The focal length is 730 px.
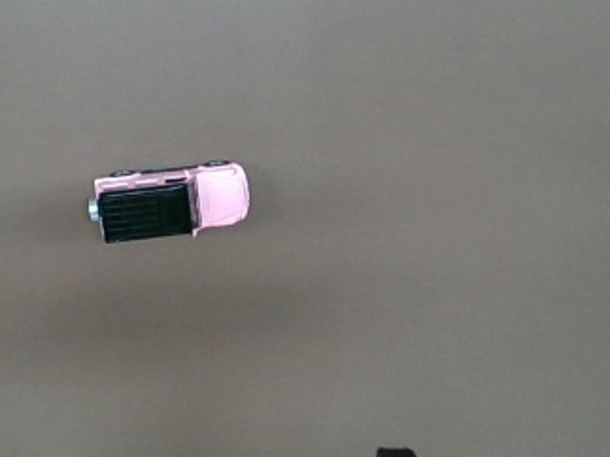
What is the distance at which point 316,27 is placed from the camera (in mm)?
603

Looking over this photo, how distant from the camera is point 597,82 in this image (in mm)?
661

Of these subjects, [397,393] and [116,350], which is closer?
[116,350]

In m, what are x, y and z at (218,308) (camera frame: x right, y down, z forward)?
(-0.079, 0.071, 0.655)

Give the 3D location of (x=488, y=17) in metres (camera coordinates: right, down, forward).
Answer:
(0.152, -0.177, 0.628)

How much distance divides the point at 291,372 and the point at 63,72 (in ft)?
1.105

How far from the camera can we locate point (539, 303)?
0.711m

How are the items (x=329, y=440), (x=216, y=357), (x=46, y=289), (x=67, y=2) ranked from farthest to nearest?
(x=329, y=440), (x=216, y=357), (x=46, y=289), (x=67, y=2)

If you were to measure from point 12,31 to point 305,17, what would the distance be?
23.9 centimetres

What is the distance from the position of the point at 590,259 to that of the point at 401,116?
0.742 feet

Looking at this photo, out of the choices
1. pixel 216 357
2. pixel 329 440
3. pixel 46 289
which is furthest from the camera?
pixel 329 440

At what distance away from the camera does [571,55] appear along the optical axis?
2.134 ft

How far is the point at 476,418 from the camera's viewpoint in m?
0.733

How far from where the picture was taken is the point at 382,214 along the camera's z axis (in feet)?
2.161

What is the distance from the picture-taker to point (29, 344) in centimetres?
63.1

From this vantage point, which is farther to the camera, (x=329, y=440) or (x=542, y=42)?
(x=329, y=440)

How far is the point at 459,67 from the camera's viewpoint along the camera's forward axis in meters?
0.635

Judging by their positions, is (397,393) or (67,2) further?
(397,393)

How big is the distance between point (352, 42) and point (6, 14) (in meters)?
0.284

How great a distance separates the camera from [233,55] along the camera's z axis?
0.596 metres

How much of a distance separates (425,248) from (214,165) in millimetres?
205

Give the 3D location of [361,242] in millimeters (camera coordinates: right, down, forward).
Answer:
(48, 12, 663)

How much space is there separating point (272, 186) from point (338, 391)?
207mm
